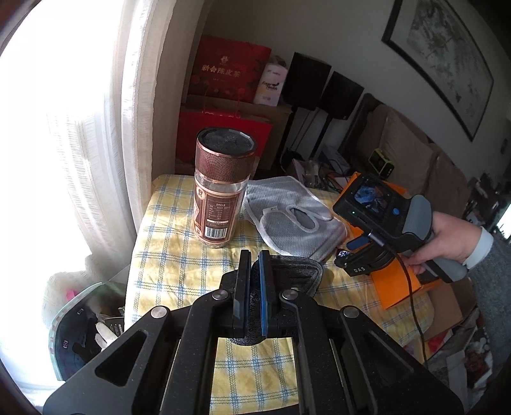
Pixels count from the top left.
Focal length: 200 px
Question: I'm about to grab the jar seen at [226, 152]. How wide is it? Use a full sentence.
Answer: To fit around the jar seen at [226, 152], the fingers should spread 5.7 centimetres.

Question: How long would a straight line from the yellow checked cloth seen at [172, 270] to the jar seen at [226, 152] be? Use a full sentence.
Answer: The straight-line distance between the yellow checked cloth seen at [172, 270] and the jar seen at [226, 152] is 17.0 centimetres.

Question: Depth estimate for the yellow checked cloth seen at [172, 270], please. Use a full sentence.
Answer: Judging by eye, the yellow checked cloth seen at [172, 270] is 23.9 centimetres from the camera.

Question: How far is the jar seen at [226, 152] from where the picture was taken? Use a full sentence.
Answer: The range from the camera to the jar seen at [226, 152] is 18.0 centimetres.

